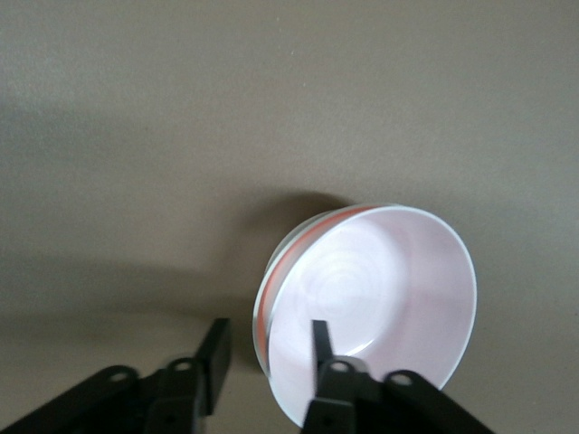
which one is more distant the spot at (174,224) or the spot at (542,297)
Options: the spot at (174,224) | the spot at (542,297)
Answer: the spot at (542,297)
